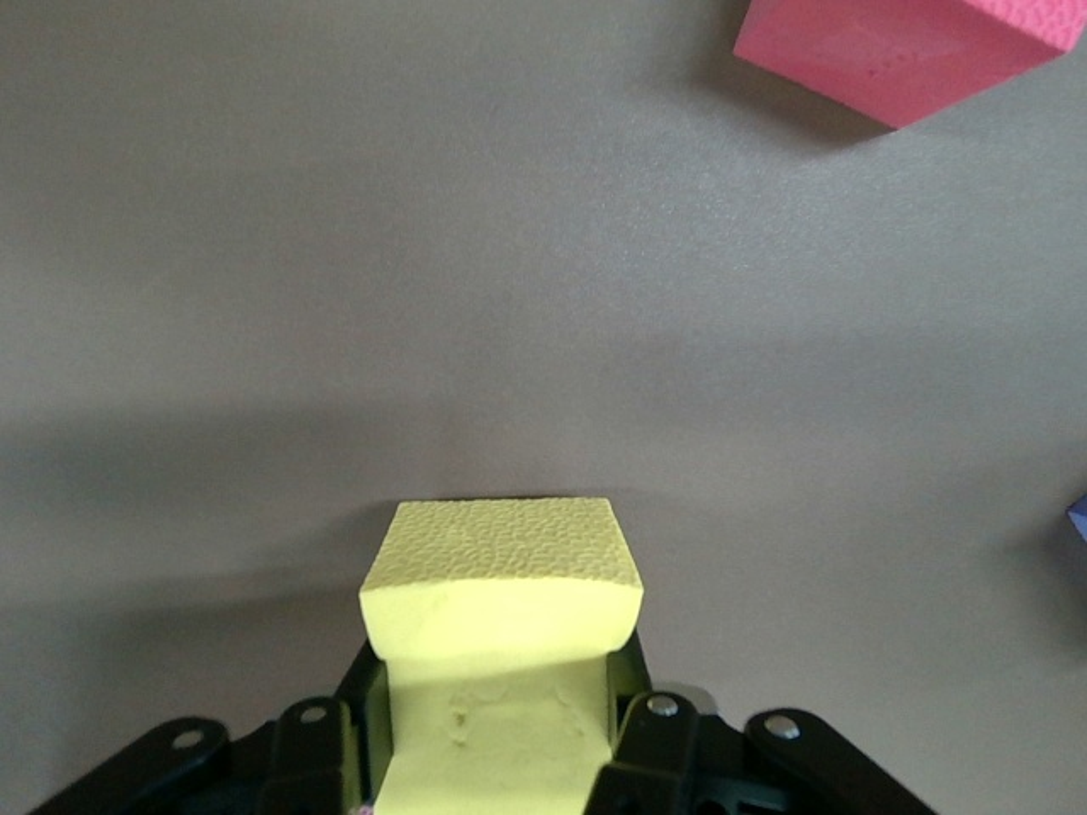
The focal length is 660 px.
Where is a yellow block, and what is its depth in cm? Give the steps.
Position in the image: (500, 601)
Endpoints: (379, 657), (603, 657)
Size in pixels = 603 − 379 = 224 px
Physical size ≈ 4.7 cm
Distance = focal length × physical size / size in pixels = 660 × 4.7 / 224 = 13.8 cm
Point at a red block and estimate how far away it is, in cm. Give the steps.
Position in the image: (895, 60)
Endpoints: (756, 63), (1041, 63)
Size in pixels = 1041 − 756 = 285 px
Physical size ≈ 7.2 cm
Distance = focal length × physical size / size in pixels = 660 × 7.2 / 285 = 16.7 cm
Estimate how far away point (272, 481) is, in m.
0.203
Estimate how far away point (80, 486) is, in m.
0.198
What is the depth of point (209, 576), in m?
0.205
